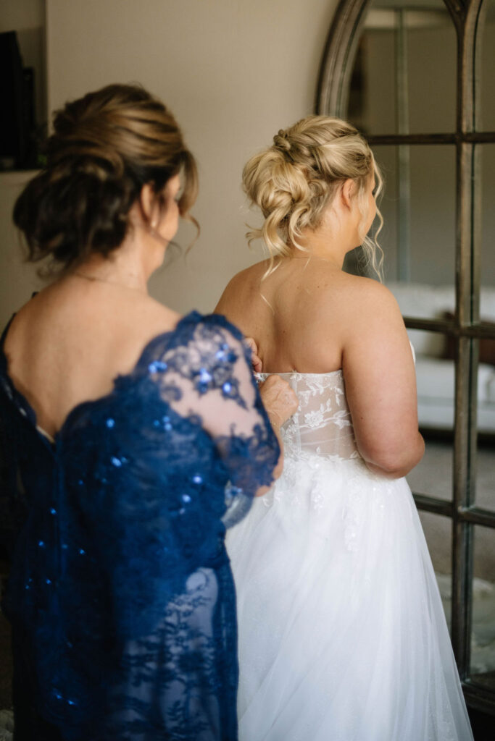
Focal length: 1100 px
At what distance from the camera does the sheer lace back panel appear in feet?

6.5 feet.

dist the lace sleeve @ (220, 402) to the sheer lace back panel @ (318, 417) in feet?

1.5 feet.

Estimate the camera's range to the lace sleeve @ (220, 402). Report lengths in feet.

5.1 feet.

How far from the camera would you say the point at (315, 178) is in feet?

6.3 feet.

